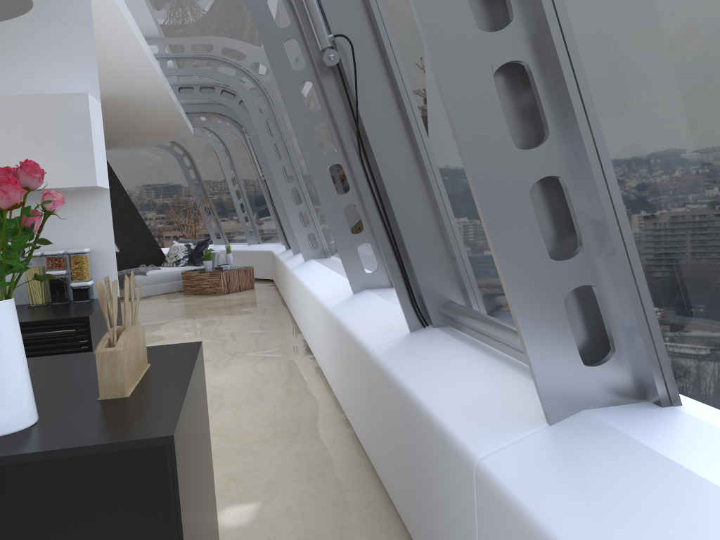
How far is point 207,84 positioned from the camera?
889 cm

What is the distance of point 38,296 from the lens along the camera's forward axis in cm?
364

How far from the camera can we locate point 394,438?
2.51m

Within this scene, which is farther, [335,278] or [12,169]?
[335,278]

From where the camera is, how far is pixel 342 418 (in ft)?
12.9

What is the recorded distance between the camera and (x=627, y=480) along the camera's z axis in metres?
1.29

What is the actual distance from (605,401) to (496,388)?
39 centimetres

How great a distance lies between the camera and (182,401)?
1.51m

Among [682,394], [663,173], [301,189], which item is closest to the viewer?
[663,173]

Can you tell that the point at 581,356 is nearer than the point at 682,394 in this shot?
No

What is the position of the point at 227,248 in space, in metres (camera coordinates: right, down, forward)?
(-2.44, -0.39, 11.46)

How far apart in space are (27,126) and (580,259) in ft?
10.1

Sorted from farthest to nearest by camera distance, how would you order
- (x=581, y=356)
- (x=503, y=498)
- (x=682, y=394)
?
(x=581, y=356), (x=682, y=394), (x=503, y=498)

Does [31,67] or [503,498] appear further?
[31,67]

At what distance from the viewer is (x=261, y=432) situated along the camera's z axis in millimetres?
3768

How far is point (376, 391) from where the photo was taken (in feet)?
9.19

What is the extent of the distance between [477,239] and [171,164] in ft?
41.3

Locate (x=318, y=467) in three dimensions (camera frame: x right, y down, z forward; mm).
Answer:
(-211, 1009, 3192)

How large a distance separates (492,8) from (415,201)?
50.3 inches

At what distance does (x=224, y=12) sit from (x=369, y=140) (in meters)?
3.70

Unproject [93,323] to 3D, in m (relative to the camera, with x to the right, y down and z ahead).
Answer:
(-1.35, 0.27, 3.16)

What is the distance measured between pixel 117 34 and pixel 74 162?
2323 millimetres

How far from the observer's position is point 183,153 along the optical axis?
46.1ft
